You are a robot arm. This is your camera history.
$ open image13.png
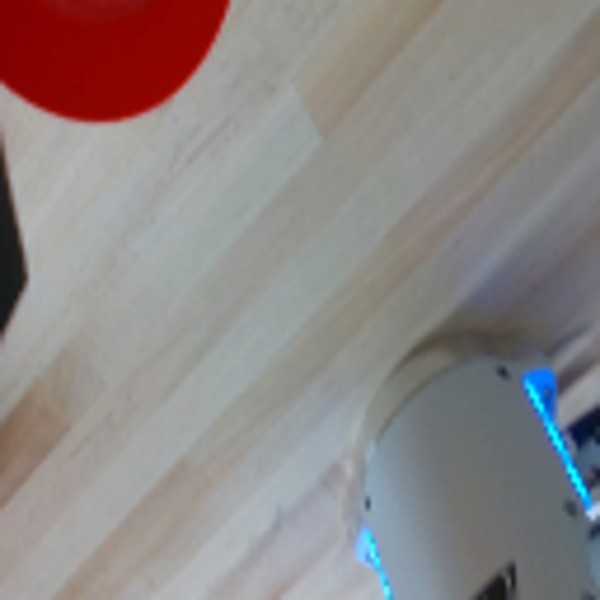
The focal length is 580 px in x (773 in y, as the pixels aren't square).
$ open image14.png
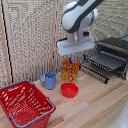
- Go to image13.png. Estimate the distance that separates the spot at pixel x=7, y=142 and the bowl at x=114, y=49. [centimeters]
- Around 6.8 centimeters
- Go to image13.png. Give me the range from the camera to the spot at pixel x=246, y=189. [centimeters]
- Around 32.5 centimeters
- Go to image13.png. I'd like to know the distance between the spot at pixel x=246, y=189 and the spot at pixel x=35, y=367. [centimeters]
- Around 14.8 centimeters
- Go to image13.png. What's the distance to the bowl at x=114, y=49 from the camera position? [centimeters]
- Around 25.5 centimeters
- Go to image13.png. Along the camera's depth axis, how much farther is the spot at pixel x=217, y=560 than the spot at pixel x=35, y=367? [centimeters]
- Around 13.5 centimeters
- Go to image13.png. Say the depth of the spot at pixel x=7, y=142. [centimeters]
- Around 27.8 centimeters
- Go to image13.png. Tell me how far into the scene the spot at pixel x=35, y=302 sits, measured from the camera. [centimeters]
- Around 32.2 centimeters
